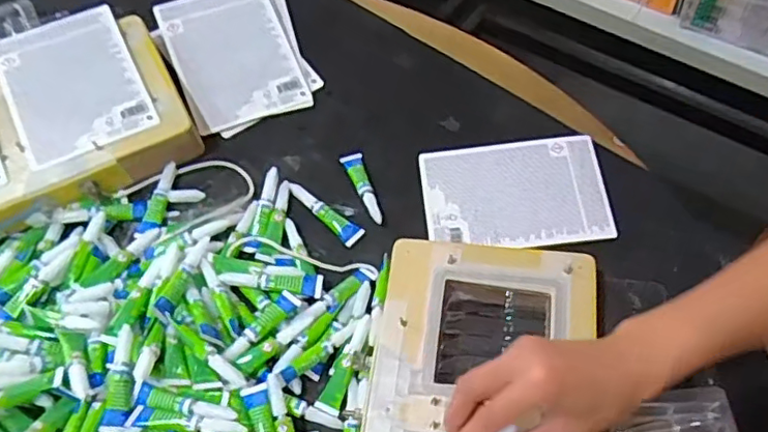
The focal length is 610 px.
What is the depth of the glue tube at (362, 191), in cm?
56.5
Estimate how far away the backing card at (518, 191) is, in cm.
56.6
